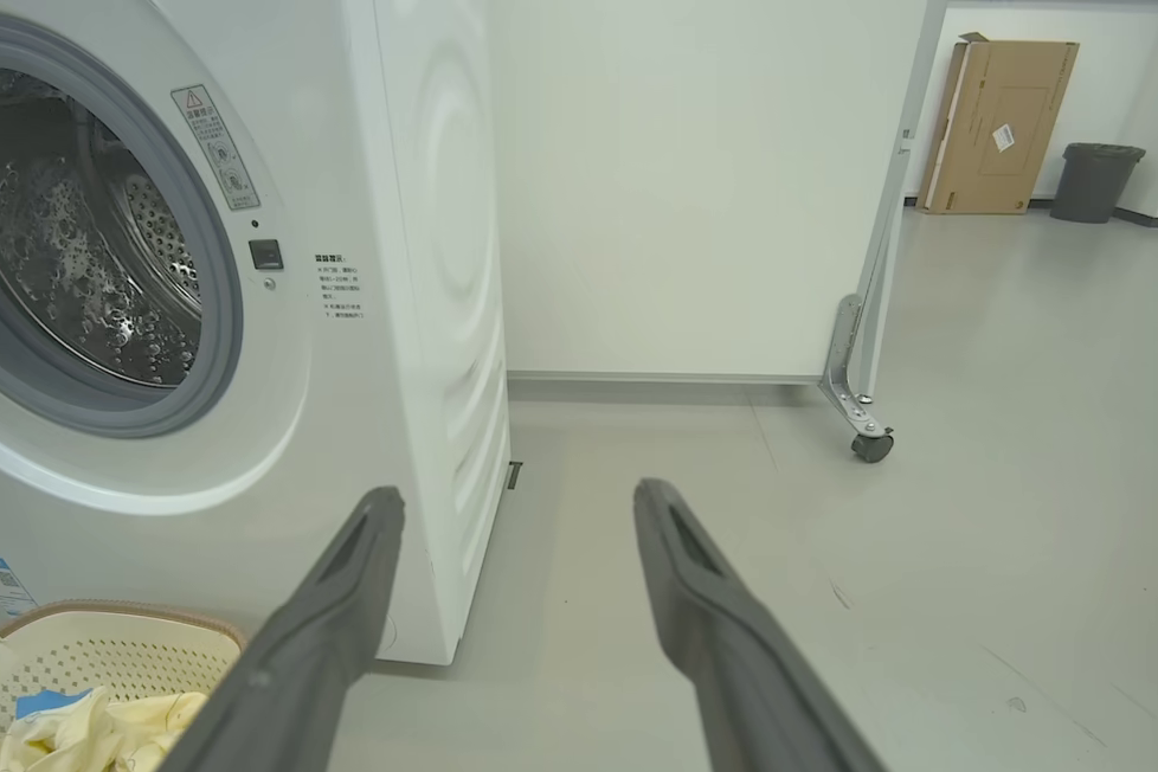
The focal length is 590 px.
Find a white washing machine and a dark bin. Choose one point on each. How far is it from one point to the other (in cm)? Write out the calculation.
White washing machine: at (334, 392), depth ≈ 46.9 cm
Dark bin: at (1091, 181), depth ≈ 234.2 cm
Difference in the image plane ≈ 269.1 cm
Depth difference = 234.2 − 46.9 = 187.3 cm
Distance = √(difference in the image plane² + depth difference²) = √(269.1² + 187.3²) = 327.9 cm
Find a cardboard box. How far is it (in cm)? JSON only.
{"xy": [996, 126], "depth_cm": 233.7}
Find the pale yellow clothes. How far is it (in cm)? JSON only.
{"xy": [59, 770], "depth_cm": 44.9}
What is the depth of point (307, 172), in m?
0.381
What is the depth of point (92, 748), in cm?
46.6
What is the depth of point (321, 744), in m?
0.075
